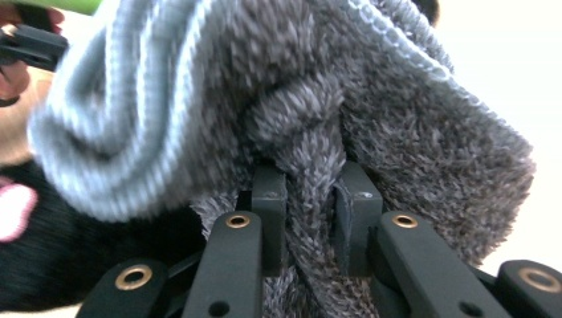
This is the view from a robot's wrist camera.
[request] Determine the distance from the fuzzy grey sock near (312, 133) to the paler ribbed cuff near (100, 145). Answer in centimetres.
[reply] 7.0 centimetres
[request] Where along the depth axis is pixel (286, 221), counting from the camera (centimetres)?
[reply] 8.5 centimetres
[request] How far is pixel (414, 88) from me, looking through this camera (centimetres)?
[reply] 8.0 centimetres
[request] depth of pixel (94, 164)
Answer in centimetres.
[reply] 9.8 centimetres
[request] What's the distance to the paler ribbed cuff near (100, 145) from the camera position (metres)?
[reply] 0.096 metres
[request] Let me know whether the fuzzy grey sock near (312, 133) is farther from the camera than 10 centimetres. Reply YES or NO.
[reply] NO
